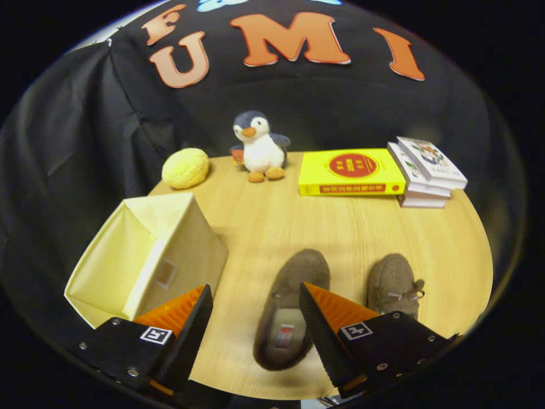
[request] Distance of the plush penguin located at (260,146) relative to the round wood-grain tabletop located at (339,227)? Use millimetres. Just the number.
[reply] 317
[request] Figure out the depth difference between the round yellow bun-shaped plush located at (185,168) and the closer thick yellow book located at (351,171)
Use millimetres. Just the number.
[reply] 94
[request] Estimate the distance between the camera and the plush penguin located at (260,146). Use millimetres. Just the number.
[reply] 493
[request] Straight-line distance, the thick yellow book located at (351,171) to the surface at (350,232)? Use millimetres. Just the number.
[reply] 172
